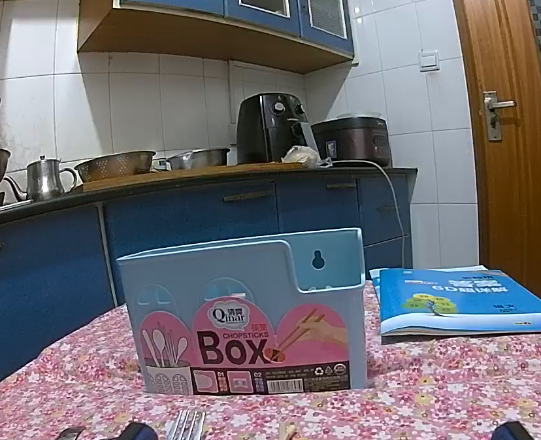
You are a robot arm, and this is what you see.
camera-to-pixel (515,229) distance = 122 centimeters
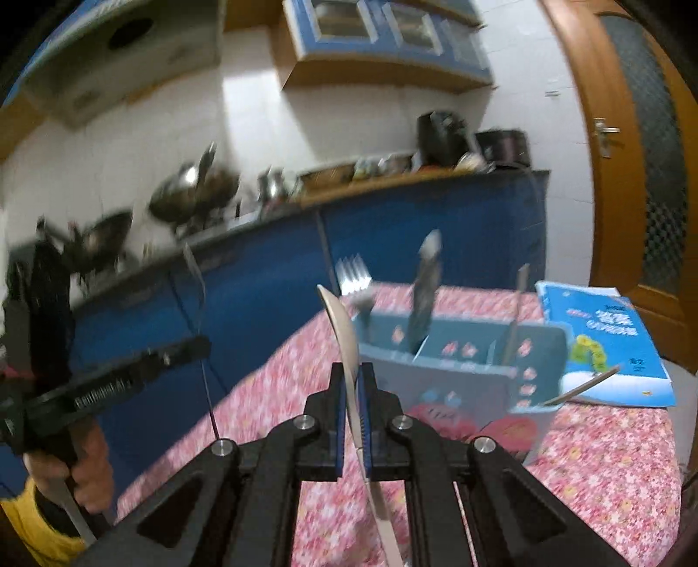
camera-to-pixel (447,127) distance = 90 centimeters
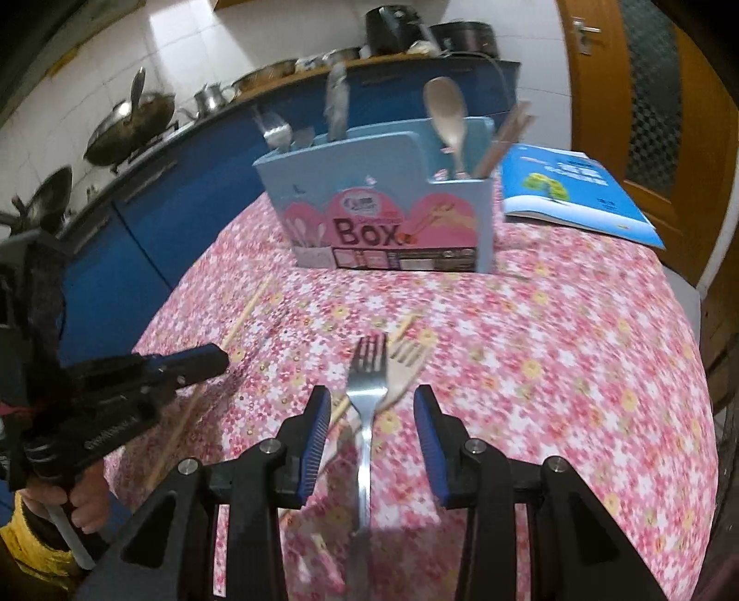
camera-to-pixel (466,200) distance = 17 centimeters
